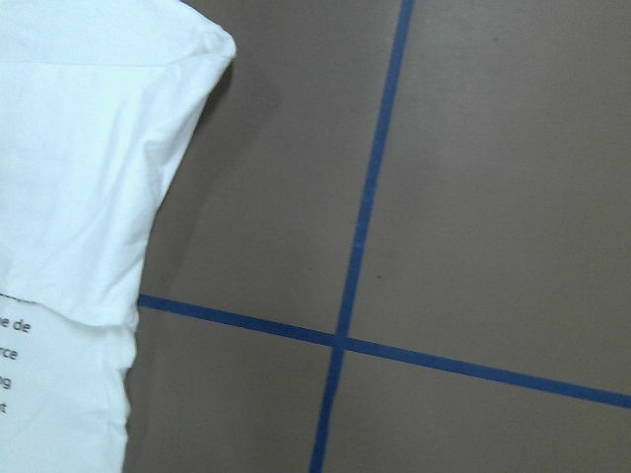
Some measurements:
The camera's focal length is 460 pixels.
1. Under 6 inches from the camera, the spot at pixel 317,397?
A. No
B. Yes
A. No
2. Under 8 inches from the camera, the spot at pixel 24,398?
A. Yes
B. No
B. No
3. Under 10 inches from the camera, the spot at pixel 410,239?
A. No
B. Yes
A. No
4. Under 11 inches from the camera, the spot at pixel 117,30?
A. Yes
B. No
B. No
